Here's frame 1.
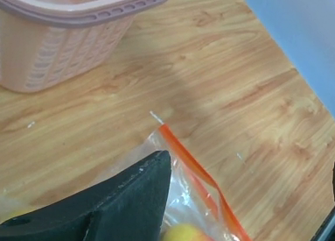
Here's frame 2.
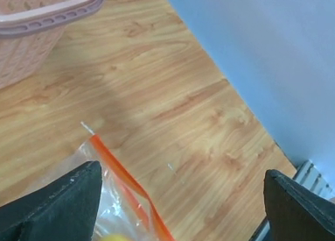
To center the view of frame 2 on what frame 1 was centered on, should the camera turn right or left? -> left
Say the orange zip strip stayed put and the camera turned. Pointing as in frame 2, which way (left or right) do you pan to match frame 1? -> left
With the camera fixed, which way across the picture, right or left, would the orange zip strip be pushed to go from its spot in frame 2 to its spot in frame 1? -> right
